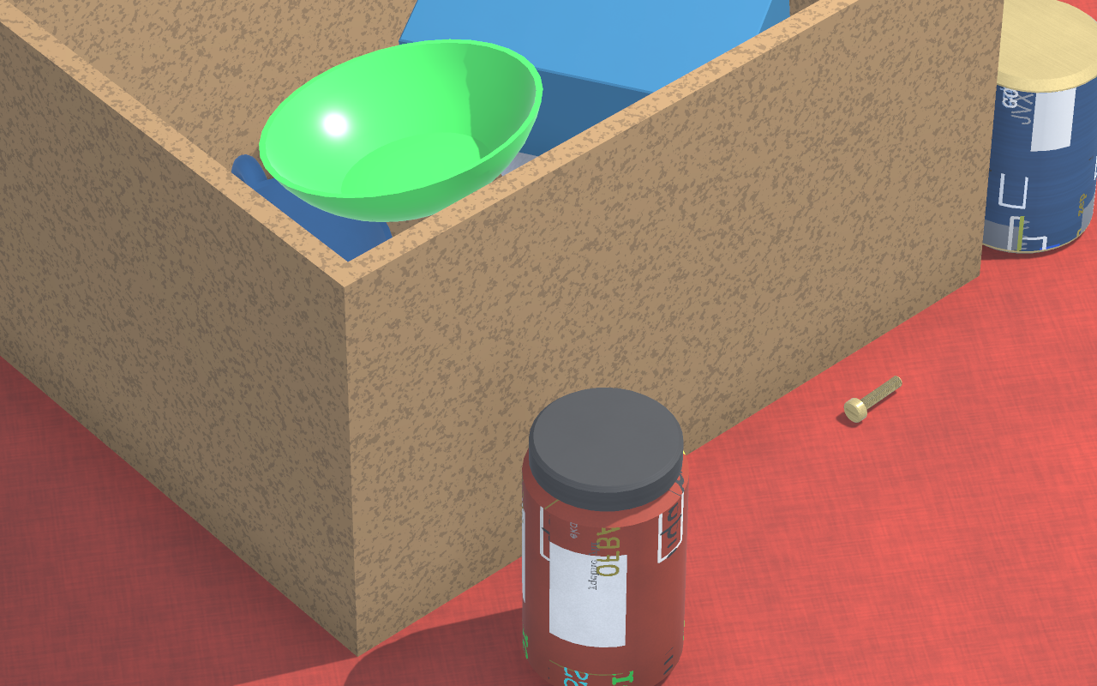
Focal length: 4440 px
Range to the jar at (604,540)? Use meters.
approx. 1.91 metres
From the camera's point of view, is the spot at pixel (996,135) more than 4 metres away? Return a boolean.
false
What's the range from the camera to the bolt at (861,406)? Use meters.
approx. 2.11 metres
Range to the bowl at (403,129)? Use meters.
approx. 2.05 metres
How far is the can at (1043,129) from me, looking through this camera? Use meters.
approx. 2.15 metres
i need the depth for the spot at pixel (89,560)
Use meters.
approx. 2.05 metres
